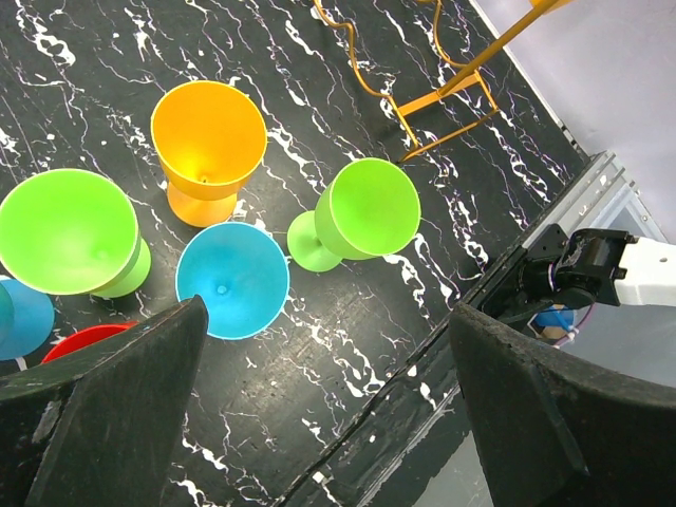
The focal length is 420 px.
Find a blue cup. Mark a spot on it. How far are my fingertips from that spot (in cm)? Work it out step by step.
Where the fingertips would meet: at (325, 309), depth ≈ 14.9 cm
Blue cup: at (230, 264), depth ≈ 37.9 cm
Ahead = object depth − fingertip depth = 37.9 − 14.9 = 23.0 cm
Right of the fingertips ≈ -8.9 cm
Down from the fingertips ≈ -1.1 cm
Total distance = √(ahead² + right² + down²) = √(23.0² + (-8.9)² + (-1.1)²) = 24.7 cm
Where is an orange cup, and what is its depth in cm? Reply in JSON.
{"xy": [209, 134], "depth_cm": 35.8}
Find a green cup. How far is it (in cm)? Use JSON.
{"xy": [364, 217], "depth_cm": 41.0}
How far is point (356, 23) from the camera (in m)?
0.558
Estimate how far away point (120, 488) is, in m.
0.091
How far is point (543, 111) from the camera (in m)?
0.653
